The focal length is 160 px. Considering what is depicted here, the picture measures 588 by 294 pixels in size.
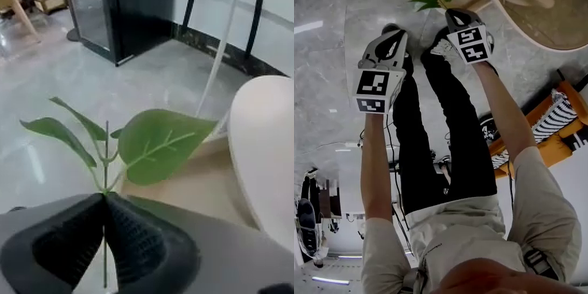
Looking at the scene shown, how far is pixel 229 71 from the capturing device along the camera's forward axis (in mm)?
729

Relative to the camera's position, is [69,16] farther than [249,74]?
Yes

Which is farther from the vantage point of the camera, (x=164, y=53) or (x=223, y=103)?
(x=164, y=53)

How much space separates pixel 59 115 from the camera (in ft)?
1.817

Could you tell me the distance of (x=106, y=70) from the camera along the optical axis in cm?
70.5

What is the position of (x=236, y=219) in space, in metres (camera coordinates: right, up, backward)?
(0.188, -0.153, -0.334)

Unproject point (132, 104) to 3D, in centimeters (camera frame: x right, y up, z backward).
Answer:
(-4.9, 15.6, -60.0)

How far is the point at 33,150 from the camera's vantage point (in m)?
0.476

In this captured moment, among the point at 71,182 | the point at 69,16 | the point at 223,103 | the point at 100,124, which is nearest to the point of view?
the point at 71,182

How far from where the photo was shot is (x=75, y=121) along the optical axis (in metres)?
0.544

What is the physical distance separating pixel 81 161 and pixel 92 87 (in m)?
0.347

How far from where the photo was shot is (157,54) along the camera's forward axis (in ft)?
2.569

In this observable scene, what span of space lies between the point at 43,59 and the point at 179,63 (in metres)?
0.805

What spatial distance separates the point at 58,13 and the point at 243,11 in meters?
1.882

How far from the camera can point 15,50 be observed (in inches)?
33.77

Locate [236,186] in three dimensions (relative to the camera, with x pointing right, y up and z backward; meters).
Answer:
(0.197, -0.091, -0.361)

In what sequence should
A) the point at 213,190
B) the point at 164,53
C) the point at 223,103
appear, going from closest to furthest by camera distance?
the point at 213,190 < the point at 223,103 < the point at 164,53

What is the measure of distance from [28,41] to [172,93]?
50.53 inches

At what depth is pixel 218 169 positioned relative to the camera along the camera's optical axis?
14.79 inches

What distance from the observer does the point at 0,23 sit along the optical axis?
4.653 feet

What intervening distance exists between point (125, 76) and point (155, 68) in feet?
0.511

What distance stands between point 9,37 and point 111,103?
1.636 m
